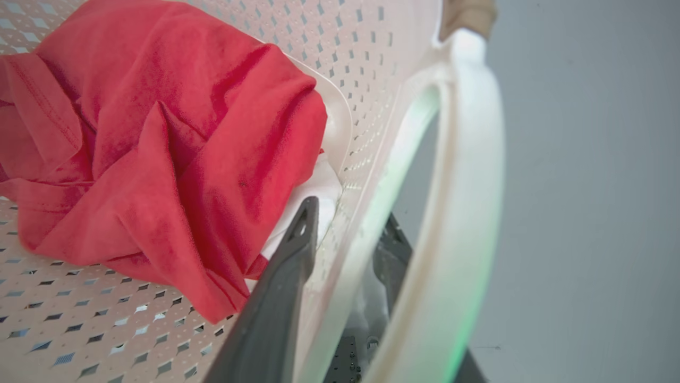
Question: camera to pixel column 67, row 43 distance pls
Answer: 0.186 m

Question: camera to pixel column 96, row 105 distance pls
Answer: 0.190 m

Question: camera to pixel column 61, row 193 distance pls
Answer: 0.183 m

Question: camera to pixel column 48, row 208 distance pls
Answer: 0.179 m

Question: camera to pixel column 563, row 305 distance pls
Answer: 0.288 m

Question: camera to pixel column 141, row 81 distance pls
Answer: 0.176 m

